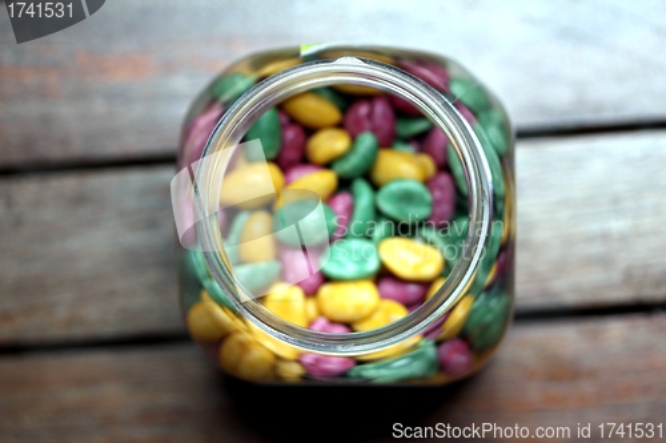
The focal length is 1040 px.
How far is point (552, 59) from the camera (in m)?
0.392
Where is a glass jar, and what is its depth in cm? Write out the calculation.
Pixel: (345, 218)
Opposite edges: (193, 104), (502, 335)
Apparent size = √((502 − 193)² + (335 − 104)²) = 386 px
Physical size ≈ 12.5 cm
Distance from the camera = focal length × physical size ÷ apparent size = 1040 × 12.5 ÷ 386 = 33.7 cm
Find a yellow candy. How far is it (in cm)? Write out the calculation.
Pixel: (392, 350)
Opposite edges: (357, 359), (420, 341)
Apparent size = √((420 − 357)² + (359 − 341)²) = 66 px
Physical size ≈ 2.0 cm
Distance from the camera = focal length × physical size ÷ apparent size = 1040 × 2.0 ÷ 66 = 31.5 cm
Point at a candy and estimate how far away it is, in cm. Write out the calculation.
Pixel: (348, 299)
Opposite edges: (319, 303), (378, 297)
Apparent size = √((378 − 319)² + (303 − 297)²) = 59 px
Physical size ≈ 1.9 cm
Distance from the camera = focal length × physical size ÷ apparent size = 1040 × 1.9 ÷ 59 = 33.5 cm
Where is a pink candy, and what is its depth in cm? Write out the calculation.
Pixel: (325, 365)
Opposite edges: (299, 361), (353, 366)
Apparent size = √((353 − 299)² + (366 − 361)²) = 54 px
Physical size ≈ 1.7 cm
Distance from the camera = focal length × physical size ÷ apparent size = 1040 × 1.7 ÷ 54 = 32.7 cm
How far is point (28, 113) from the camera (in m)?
0.403
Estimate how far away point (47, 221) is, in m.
0.399
